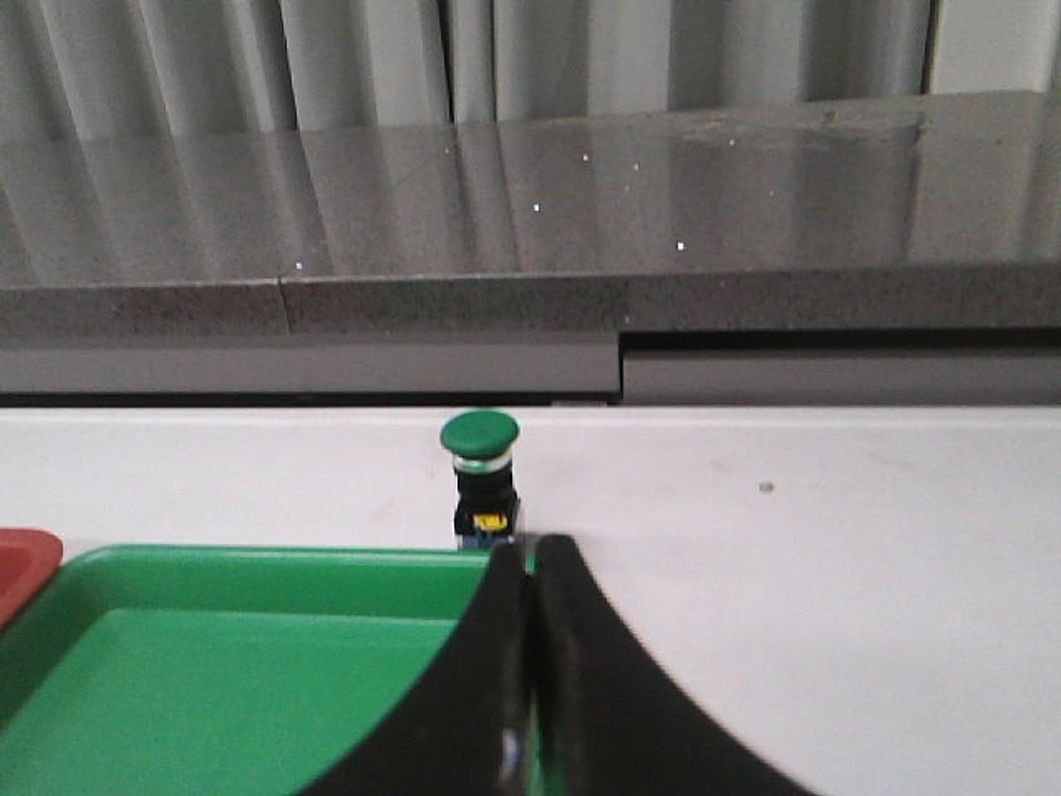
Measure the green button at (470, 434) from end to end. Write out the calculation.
Real size: about 3.7 cm
Opposite edges: (441, 434), (518, 434)
Apparent size = 518 - 441 = 77 px
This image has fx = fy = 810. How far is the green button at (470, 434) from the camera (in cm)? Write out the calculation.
Depth = focal length * real size / apparent size = 810 * 3.7 / 77 = 38.9 cm
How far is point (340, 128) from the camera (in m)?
1.098
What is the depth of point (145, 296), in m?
0.563
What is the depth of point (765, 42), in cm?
108.7
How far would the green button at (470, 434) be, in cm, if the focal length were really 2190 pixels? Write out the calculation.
Depth = focal length * real size / apparent size = 2190 * 3.7 / 77 = 105.2 cm
